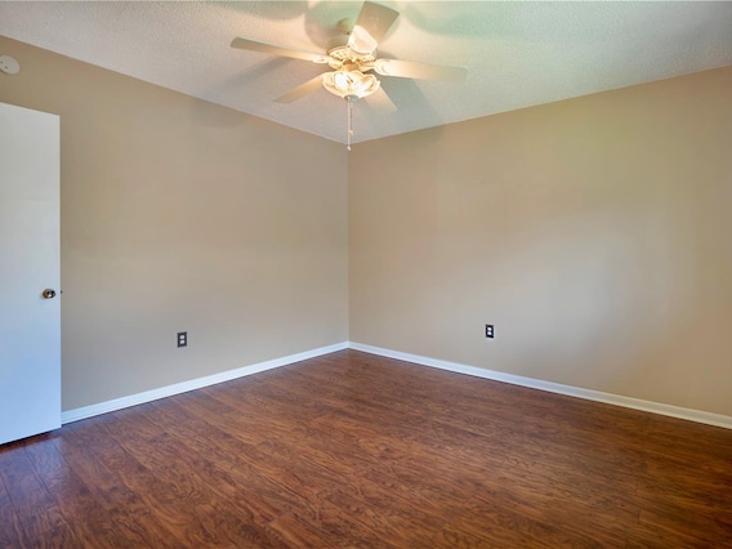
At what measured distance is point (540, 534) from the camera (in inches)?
60.3

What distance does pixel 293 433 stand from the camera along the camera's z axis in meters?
2.42

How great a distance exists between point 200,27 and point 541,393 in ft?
11.1

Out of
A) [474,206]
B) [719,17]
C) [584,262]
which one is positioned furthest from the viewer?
[474,206]

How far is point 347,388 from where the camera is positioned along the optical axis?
3214 mm

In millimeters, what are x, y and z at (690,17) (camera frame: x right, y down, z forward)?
(1649, -1307, 1903)

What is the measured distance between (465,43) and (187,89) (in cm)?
207

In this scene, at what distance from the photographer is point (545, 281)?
3112 mm

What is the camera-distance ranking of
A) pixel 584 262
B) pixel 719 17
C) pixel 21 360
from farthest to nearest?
pixel 584 262 > pixel 21 360 > pixel 719 17

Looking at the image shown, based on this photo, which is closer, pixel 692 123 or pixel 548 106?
pixel 692 123

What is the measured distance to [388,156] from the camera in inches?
161

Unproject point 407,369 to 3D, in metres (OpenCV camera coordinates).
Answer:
(0.41, 0.92, 3.75)

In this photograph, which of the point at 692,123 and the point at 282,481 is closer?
the point at 282,481

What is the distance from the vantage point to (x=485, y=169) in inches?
135

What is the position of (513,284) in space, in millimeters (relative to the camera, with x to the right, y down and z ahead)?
(1276, 82, 3285)

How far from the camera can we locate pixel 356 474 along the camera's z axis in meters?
1.97

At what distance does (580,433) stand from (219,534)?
2088 millimetres

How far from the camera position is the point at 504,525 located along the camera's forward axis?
1588mm

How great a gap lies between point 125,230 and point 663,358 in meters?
3.88

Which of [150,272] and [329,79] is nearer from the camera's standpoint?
[329,79]

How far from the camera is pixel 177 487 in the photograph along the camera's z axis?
1888 millimetres

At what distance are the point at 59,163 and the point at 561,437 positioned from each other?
3513mm

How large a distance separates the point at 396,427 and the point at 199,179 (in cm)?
244
